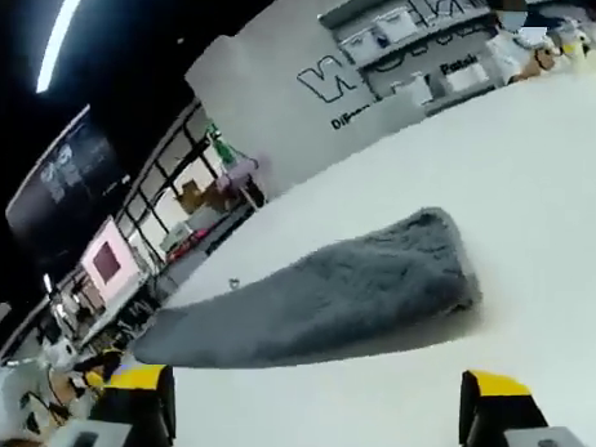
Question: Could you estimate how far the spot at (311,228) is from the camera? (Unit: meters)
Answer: 0.568 meters or so.

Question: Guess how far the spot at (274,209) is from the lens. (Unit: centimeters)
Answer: Estimated at 117.8 centimeters.

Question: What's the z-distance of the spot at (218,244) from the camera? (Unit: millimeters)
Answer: It's about 2683 millimeters away.

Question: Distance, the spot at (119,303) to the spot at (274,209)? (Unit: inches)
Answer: I get 28.9 inches.

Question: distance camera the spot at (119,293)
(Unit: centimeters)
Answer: That's 82.2 centimeters.

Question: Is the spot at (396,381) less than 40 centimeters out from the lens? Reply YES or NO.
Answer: YES

